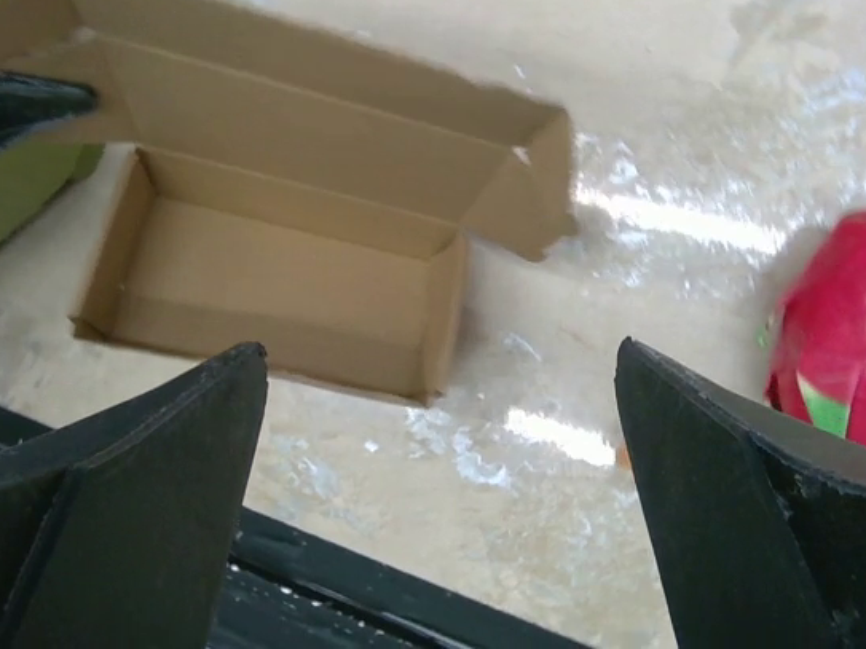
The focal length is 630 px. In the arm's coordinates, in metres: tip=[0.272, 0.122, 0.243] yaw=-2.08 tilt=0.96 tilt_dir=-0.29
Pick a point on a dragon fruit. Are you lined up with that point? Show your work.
Dragon fruit: at (857, 350)
Where the gripper would land if lowered straight down: (562, 326)
Gap right in the picture ≈ 0.131 m
Gap up in the picture ≈ -0.006 m
Picture right, in the arm's axes = (cos(yaw), sin(yaw)) = (cos(-2.08), sin(-2.08)) = (-0.487, -0.873)
Picture up, in the arm's axes = (-sin(yaw), cos(yaw)) = (0.873, -0.487)
Move = gap right * picture right + gap up * picture up = 0.131 * (-0.487, -0.873) + (-0.006) * (0.873, -0.487) = (-0.069, -0.111) m
New position = tip + move = (0.272, 0.122) + (-0.069, -0.111) = (0.203, 0.011) m
Length of the move = sqrt((-0.069)^2 + (-0.111)^2) = 0.131 m
Lined up (within 0.02 m)? 0.131 >= 0.02, so no
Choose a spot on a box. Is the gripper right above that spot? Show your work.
Box: at (311, 177)
Where the gripper would land if lowered straight down: (562, 326)
Gap right in the picture ≈ -0.113 m
Gap up in the picture ≈ 0.077 m
Picture right, in the arm's axes = (cos(yaw), sin(yaw)) = (cos(-2.08), sin(-2.08)) = (-0.487, -0.873)
Picture up, in the arm's axes = (-sin(yaw), cos(yaw)) = (0.873, -0.487)
Move = gap right * picture right + gap up * picture up = -0.113 * (-0.487, -0.873) + 0.077 * (0.873, -0.487) = (0.122, 0.061) m
New position = tip + move = (0.272, 0.122) + (0.122, 0.061) = (0.394, 0.183) m
Length of the move = sqrt(0.122^2 + 0.061^2) = 0.136 m
Lined up (within 0.02 m)? 0.136 >= 0.02, so no
